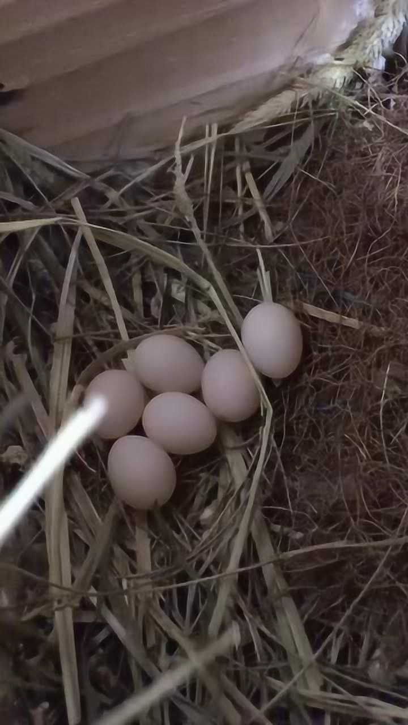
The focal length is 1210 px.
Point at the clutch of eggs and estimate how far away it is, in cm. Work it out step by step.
Pixel: (178, 406)
Edge pixels: (109, 463), (292, 315)
Size in pixels = sqrt((292 - 109)^2 + (463 - 315)^2) = 235 px
Real size ≈ 16.3 cm
Distance from the camera = focal length * real size / size in pixels = 1210 * 16.3 / 235 = 83.9 cm
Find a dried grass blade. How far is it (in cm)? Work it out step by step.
Pixel: (275, 579)
Edge pixels: (225, 430), (312, 689)
Size in pixels = sqrt((312 - 225)^2 + (689 - 430)^2) = 273 px
Real size ≈ 18.4 cm
Distance from the camera = focal length * real size / size in pixels = 1210 * 18.4 / 273 = 81.6 cm
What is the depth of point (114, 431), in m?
0.836
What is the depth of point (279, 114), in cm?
92.5
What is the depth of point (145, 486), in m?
0.811
